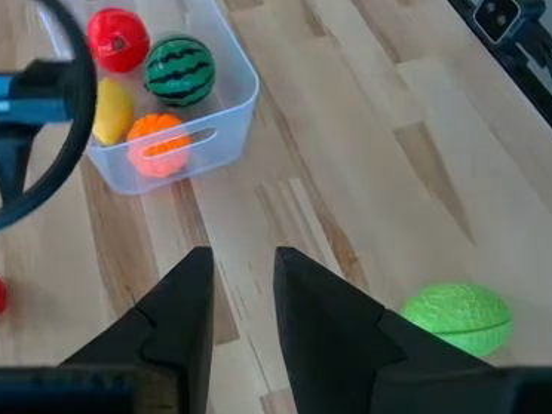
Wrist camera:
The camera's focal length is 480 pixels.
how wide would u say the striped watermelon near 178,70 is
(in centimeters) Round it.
6 centimeters

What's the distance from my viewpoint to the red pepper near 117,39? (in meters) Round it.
0.44 meters

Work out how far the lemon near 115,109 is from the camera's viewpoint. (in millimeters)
399 millimeters

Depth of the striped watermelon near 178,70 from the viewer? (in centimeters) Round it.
40 centimeters

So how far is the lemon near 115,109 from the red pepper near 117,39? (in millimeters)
82 millimeters

